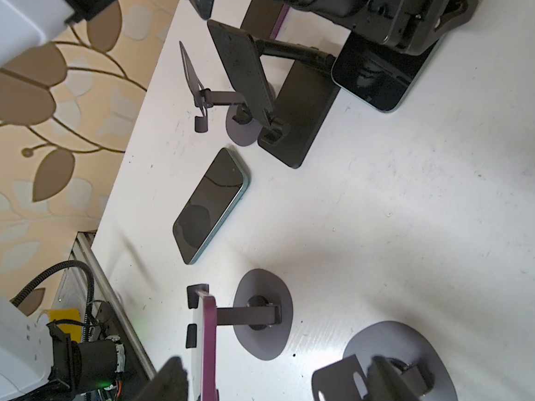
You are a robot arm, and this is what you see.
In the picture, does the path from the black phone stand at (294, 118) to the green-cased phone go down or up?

down

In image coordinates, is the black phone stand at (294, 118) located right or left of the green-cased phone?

right

